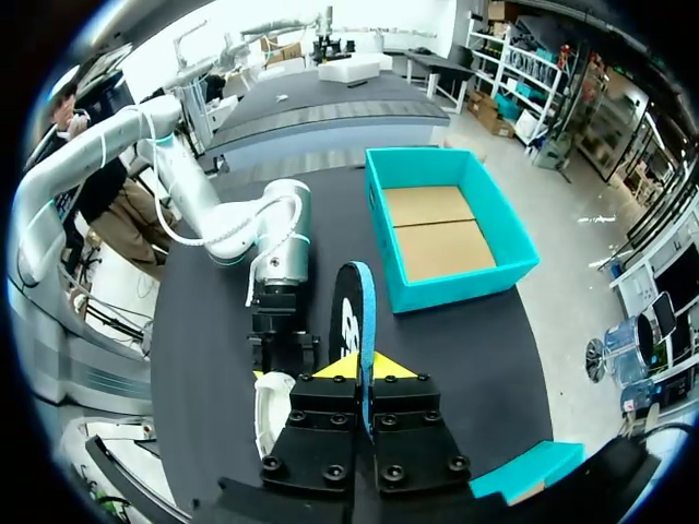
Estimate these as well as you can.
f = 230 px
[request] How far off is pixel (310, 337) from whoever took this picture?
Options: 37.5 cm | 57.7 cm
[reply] 37.5 cm
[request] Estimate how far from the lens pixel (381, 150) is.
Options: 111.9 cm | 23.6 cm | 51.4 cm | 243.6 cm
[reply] 51.4 cm
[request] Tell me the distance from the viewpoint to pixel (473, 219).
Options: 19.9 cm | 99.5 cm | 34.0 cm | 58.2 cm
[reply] 58.2 cm
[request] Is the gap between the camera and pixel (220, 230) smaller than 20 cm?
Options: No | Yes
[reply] No
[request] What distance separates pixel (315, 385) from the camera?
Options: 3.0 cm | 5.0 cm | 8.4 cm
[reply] 8.4 cm
